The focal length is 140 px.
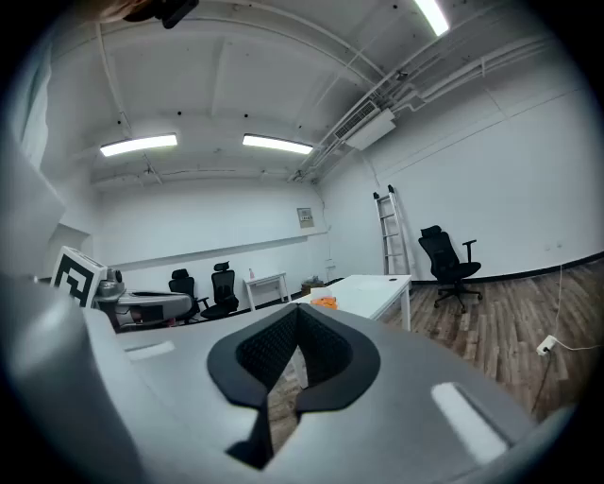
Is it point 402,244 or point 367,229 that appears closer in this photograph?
point 402,244

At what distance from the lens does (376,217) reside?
2426 millimetres

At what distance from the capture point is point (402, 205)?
6.605 ft

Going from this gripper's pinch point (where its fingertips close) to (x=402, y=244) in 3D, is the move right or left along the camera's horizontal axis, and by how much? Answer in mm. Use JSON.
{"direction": "right", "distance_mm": 1518}

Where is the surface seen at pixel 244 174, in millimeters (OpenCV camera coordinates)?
(-1165, -1270, 2661)

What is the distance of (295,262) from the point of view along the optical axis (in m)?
3.05

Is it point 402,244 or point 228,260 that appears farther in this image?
point 228,260

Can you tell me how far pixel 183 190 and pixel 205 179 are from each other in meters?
0.47

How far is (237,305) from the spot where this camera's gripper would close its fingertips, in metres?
2.26

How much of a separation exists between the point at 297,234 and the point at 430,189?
2.57 meters

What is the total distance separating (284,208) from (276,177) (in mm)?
755

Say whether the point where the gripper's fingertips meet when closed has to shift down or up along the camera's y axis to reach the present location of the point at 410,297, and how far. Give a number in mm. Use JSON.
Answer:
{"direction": "down", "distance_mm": 801}

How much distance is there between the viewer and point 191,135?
153.9cm

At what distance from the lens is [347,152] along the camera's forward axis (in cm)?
260.1

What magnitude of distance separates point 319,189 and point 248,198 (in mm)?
1802

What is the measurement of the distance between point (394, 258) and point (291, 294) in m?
2.12

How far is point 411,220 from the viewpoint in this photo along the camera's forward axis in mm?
1933

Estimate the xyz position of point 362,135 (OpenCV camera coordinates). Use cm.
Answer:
(94.5, -157.9, 186.3)

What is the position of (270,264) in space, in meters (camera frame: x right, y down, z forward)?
(-0.640, 0.547, 2.802)

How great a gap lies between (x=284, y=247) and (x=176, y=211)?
2209 millimetres

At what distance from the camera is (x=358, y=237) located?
2.81 metres

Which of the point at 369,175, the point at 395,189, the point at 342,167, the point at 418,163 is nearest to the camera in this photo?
the point at 418,163

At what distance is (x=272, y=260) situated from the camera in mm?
2829

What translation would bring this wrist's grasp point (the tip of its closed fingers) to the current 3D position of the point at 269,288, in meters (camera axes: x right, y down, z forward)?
(-0.649, 0.983, 2.620)

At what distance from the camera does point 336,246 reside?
333.7cm

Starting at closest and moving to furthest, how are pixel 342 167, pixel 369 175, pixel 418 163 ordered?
1. pixel 418 163
2. pixel 369 175
3. pixel 342 167
